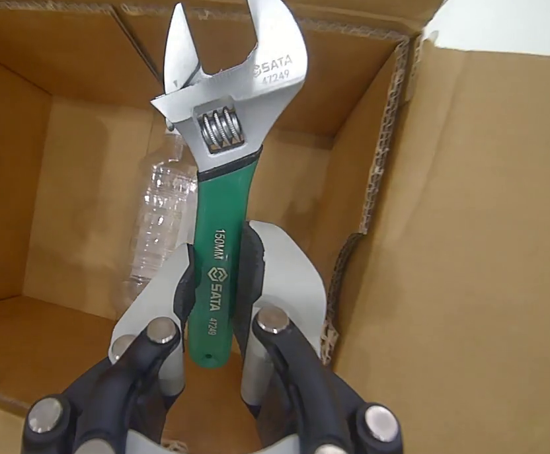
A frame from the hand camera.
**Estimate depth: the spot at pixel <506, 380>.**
The depth is 14.2 cm.

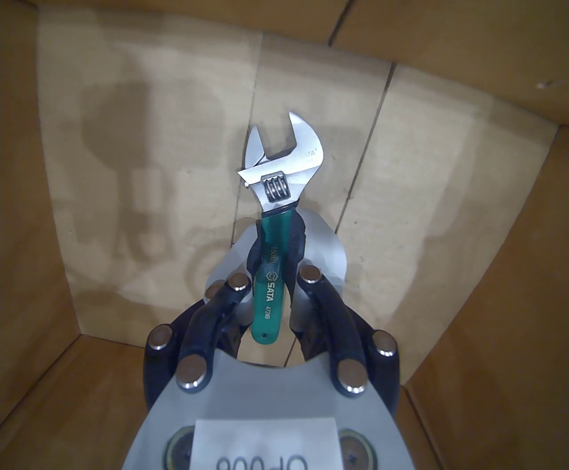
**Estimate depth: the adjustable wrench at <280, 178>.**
The depth is 11.3 cm.

